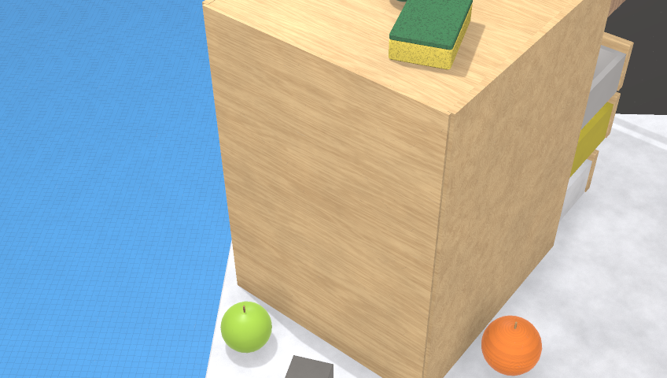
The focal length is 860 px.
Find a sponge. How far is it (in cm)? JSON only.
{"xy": [429, 31], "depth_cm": 77.0}
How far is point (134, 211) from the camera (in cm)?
218.2
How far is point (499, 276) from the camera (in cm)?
104.4
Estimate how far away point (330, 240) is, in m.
0.94
